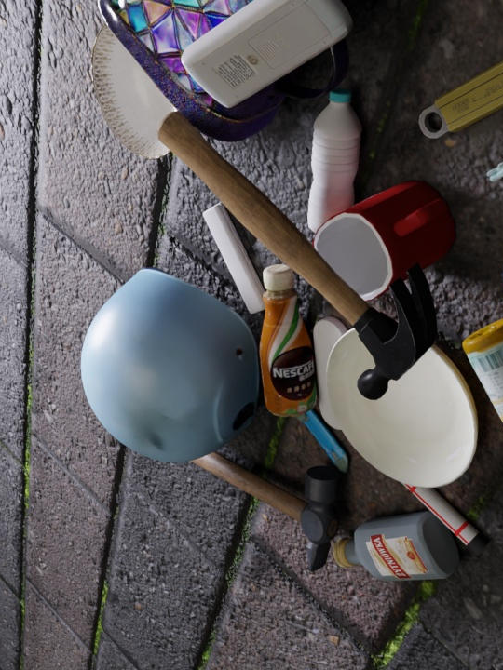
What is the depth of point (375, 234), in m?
0.709
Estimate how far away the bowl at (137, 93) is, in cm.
90.8
